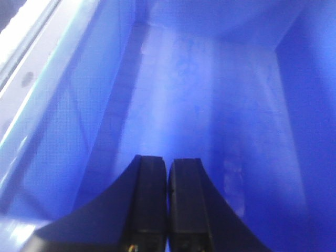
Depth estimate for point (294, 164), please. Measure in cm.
40.1
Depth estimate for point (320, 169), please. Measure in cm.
35.8
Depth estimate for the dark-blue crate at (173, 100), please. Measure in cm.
43.9
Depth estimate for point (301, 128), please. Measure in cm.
41.7
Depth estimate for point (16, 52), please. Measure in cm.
44.9
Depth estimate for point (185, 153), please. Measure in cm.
38.0
